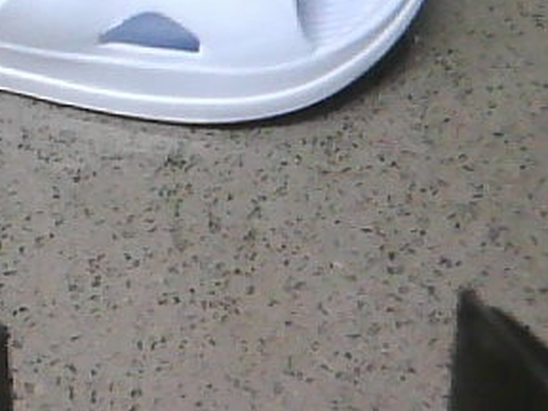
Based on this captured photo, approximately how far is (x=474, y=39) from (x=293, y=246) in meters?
0.110

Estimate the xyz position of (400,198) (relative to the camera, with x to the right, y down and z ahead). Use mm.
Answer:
(39, -2, 293)

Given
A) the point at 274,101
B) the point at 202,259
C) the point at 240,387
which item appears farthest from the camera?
the point at 274,101

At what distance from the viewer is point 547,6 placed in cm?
34.5

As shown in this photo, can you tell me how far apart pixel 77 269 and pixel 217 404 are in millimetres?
57

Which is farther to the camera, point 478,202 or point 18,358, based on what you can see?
point 478,202

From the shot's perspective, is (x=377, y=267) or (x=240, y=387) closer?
(x=240, y=387)

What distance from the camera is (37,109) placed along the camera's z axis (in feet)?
0.995

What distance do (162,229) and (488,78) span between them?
12.5 centimetres

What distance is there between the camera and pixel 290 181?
11.56 inches

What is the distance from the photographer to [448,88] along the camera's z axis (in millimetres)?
319

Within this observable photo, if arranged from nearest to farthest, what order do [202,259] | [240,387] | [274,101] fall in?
[240,387], [202,259], [274,101]

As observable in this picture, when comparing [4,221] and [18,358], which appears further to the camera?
[4,221]

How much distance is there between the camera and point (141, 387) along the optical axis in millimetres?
252

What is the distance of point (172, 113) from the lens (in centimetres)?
29.7

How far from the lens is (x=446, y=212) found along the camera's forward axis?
0.291 meters

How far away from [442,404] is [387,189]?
69 mm

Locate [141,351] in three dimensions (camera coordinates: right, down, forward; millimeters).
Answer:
(-36, 40, 258)

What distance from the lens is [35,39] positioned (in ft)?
0.928

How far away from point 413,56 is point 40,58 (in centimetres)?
12.8

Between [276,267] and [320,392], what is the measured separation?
39 mm

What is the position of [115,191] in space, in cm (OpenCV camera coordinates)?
(-4.9, -0.4, 28.7)

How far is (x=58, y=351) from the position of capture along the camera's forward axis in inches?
10.09
